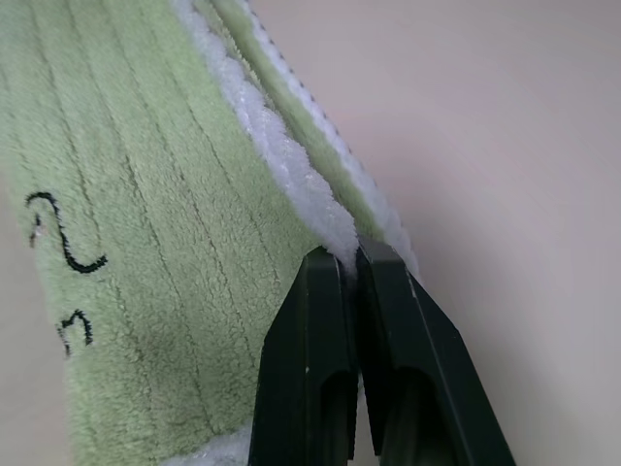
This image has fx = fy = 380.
The spot at <375, 419> is how far from the camera (cm)?
6.7 cm
From where this photo was taken, how far away is the spot at <191, 228> (cm)?
10.4 cm
So how far away from us is the spot at <164, 214> in this picture (cm)?
10.6 cm
Find the real distance, not the image one, between the spot at <20, 402> and the spot at <164, 214>. I need it in cm.
5.8 cm
Does the camera see the spot at <115, 122> from a shorter distance than the spot at <20, 402>? True or false?
false
